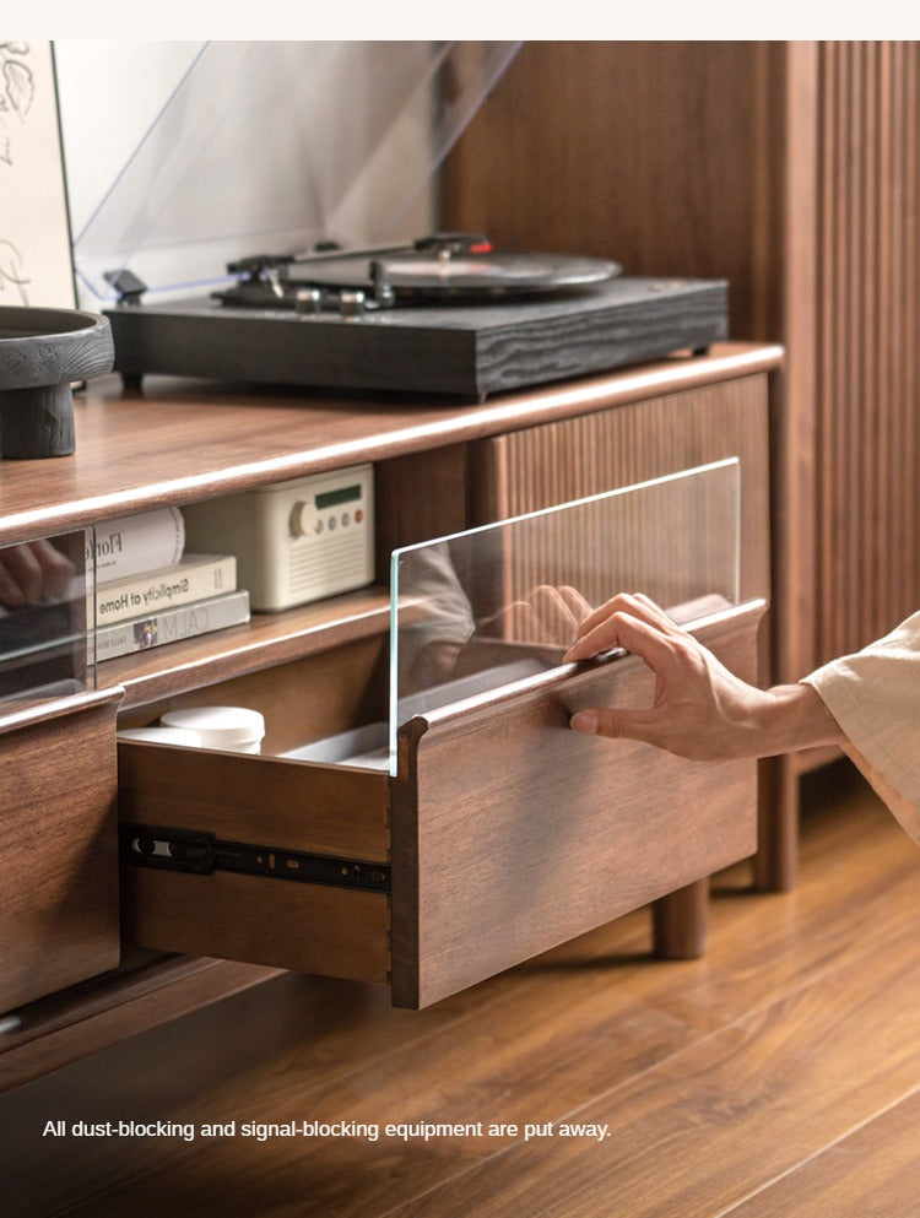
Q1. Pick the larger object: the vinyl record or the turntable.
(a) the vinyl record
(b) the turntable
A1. b

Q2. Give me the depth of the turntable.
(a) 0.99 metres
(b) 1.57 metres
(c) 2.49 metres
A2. c

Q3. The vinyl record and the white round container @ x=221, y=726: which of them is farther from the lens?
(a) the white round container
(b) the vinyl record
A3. b

